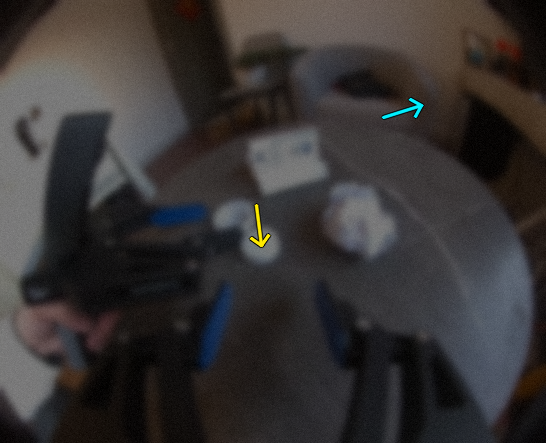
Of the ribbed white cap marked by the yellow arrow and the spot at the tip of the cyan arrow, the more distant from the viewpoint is the spot at the tip of the cyan arrow.
